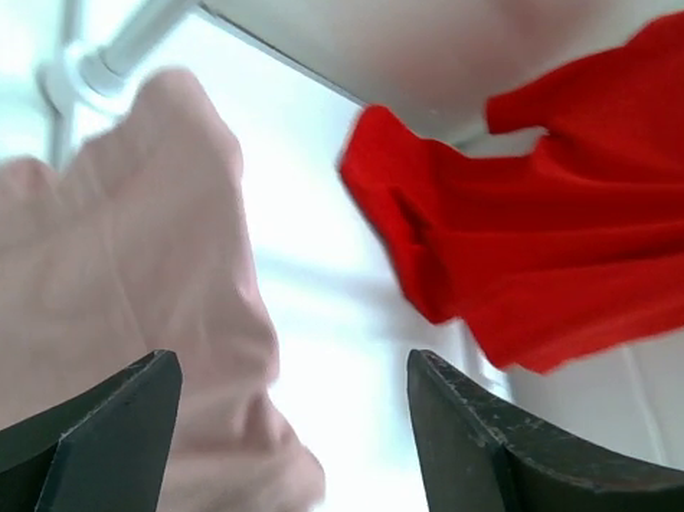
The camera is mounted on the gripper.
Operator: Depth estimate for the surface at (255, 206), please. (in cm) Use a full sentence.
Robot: The surface at (255, 206) is at a depth of 50.7 centimeters.
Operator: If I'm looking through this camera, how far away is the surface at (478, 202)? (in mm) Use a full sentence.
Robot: The estimated depth of the surface at (478, 202) from the camera is 690 millimeters.
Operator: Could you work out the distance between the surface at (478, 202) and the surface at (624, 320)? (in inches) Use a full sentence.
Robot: The 3D distance between the surface at (478, 202) and the surface at (624, 320) comes to 10.1 inches.
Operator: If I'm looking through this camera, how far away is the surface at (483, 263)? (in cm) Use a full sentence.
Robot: The surface at (483, 263) sits 58.8 centimeters from the camera.
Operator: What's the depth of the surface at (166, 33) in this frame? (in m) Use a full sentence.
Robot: From the viewpoint of this photo, the surface at (166, 33) is 0.357 meters away.
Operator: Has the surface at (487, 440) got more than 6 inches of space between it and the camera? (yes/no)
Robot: No
